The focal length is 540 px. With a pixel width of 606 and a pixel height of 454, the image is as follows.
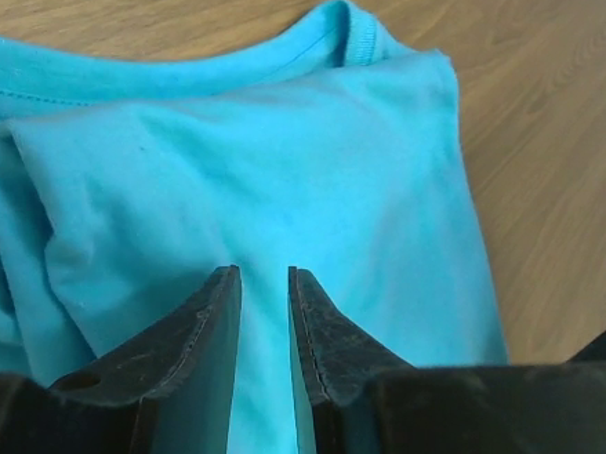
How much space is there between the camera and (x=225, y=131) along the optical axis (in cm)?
16.5

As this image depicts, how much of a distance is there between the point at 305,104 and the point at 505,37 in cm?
23.5

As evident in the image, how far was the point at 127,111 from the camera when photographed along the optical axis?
0.145m

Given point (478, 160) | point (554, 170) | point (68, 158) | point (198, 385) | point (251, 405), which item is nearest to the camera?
point (198, 385)

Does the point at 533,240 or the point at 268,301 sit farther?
the point at 533,240

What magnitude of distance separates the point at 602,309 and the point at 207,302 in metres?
0.470

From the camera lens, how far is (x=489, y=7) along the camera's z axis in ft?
1.156

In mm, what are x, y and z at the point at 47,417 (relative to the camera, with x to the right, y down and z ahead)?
(-17, 13, 36)

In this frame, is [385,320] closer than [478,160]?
Yes

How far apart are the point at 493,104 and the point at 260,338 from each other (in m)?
0.251

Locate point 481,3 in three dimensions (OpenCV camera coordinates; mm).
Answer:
(114, -143, 345)

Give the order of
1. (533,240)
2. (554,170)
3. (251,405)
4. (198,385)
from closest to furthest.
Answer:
(198,385), (251,405), (533,240), (554,170)

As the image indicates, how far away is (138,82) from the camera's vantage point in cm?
16.5

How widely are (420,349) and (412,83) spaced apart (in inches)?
4.68

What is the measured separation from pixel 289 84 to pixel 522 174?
23.7cm

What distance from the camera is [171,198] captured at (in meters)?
0.147

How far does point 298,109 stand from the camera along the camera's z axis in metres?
0.191

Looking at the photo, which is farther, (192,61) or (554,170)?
(554,170)

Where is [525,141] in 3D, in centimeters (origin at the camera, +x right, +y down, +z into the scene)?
(15.6, -6.0, 38.2)

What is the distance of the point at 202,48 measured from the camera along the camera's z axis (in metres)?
0.190

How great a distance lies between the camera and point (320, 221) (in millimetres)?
197

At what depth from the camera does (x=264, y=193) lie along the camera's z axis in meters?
0.177

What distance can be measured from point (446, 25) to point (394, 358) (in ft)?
0.896
